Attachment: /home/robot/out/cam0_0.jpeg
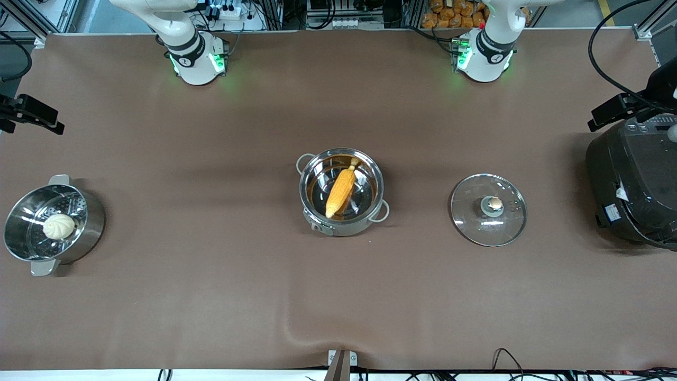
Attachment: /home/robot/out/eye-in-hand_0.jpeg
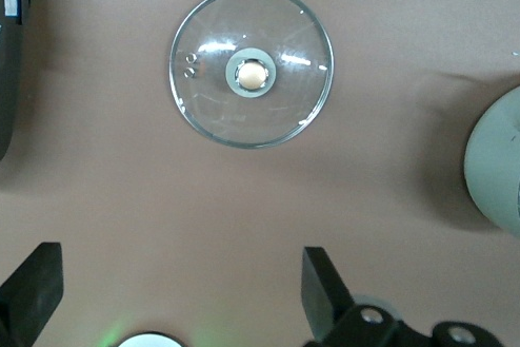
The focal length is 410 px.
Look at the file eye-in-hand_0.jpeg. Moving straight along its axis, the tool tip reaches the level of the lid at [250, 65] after 39.7 cm.
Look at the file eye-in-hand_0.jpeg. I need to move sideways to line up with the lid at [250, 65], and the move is 6.5 cm to the right.
